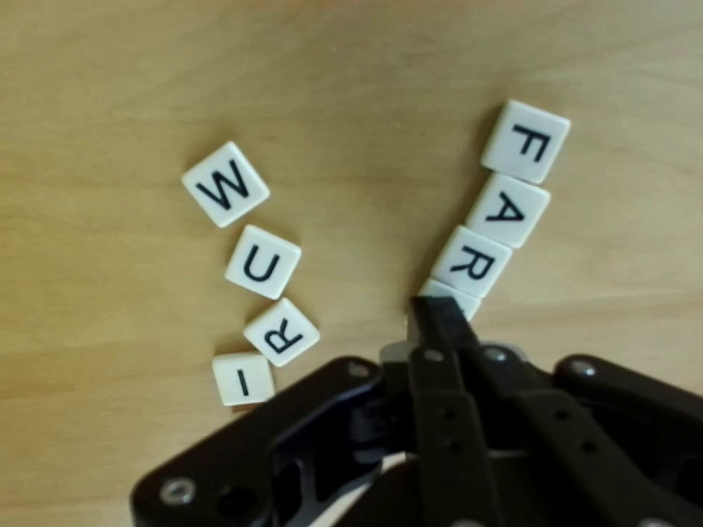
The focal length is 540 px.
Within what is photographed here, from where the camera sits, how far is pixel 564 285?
0.17 metres

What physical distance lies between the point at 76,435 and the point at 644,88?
0.21m

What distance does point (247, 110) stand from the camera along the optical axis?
0.484 feet

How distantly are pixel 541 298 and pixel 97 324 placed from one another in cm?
14.5

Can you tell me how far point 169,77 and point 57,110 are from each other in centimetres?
3.3

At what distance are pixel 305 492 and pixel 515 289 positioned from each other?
0.10m

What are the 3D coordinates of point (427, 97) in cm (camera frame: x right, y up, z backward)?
(2.1, 4.5, -14.8)

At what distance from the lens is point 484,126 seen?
0.496ft

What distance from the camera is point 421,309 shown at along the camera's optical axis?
158 millimetres

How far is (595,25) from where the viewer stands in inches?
5.58

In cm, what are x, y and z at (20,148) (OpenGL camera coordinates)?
(-9.4, 3.2, -15.0)

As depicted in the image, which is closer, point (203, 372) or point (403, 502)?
point (403, 502)

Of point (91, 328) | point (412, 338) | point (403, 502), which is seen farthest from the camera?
point (91, 328)

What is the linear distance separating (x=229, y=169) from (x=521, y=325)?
10.6 cm

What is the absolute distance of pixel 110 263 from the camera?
0.17 m

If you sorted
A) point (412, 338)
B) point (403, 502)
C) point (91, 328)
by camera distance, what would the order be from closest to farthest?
1. point (403, 502)
2. point (412, 338)
3. point (91, 328)

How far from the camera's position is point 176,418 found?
19.1 centimetres

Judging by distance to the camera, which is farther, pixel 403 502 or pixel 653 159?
pixel 653 159

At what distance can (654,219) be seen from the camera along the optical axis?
0.17 m

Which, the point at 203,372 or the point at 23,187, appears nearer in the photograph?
the point at 23,187

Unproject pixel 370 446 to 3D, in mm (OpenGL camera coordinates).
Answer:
(4, -42, -123)

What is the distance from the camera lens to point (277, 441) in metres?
0.10

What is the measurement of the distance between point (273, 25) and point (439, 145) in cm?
5.5
